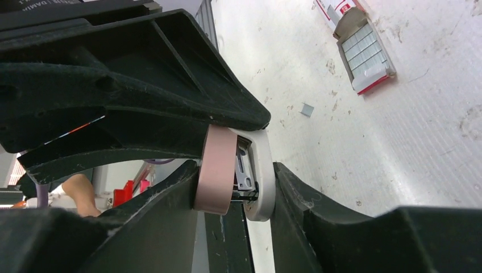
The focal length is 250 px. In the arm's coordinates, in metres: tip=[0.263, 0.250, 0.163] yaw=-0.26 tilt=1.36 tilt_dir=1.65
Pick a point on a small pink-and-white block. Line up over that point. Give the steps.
Small pink-and-white block: at (216, 170)
Where the gripper would land: (375, 182)
Gap right in the image ≈ 0.025 m (measured parallel to the ground, though from here the point appears left of the landing spot)
Gap up in the image ≈ -0.009 m (measured parallel to the ground, though from here the point appears above the landing spot)
Image right, in the arm's axes = (cos(yaw), sin(yaw)) = (cos(-0.26), sin(-0.26)) = (0.966, -0.257)
Image up, in the arm's axes = (-sin(yaw), cos(yaw)) = (0.257, 0.966)
Move = gap right × image right + gap up × image up = 0.025 × (0.966, -0.257) + (-0.009) × (0.257, 0.966) = (0.022, -0.015) m
New position = tip + move = (0.263, 0.250) + (0.022, -0.015) = (0.285, 0.235) m
Distance to move = √(0.022² + (-0.015)²) = 0.027 m
Lined up already (within 0.02 m)? 0.027 ≥ 0.02, so no
